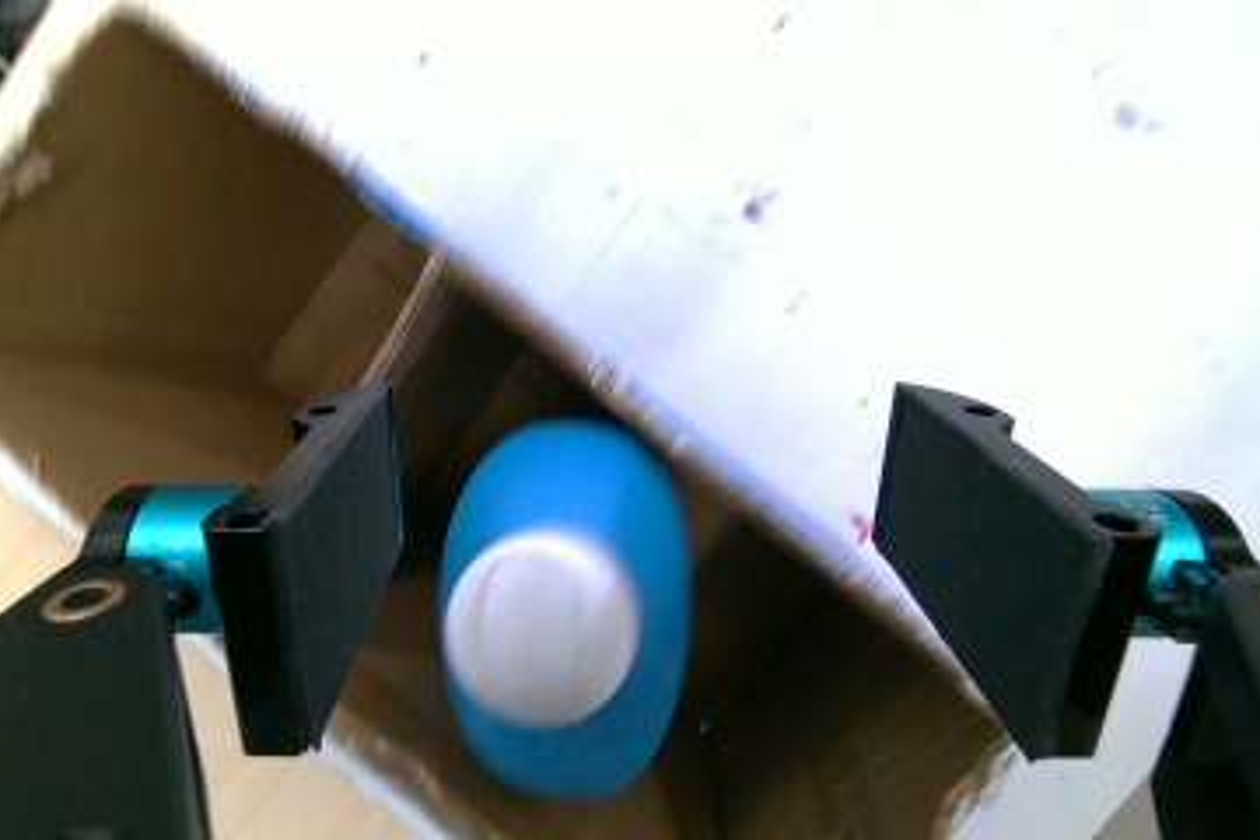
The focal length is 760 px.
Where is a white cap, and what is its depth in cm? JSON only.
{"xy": [540, 610], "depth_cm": 12.5}
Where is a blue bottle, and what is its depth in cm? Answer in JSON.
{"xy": [565, 568], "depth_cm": 12.5}
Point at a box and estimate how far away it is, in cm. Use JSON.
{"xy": [183, 288], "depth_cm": 25.5}
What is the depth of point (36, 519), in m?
0.37
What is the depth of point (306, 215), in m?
0.29
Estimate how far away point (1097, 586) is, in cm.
6.9
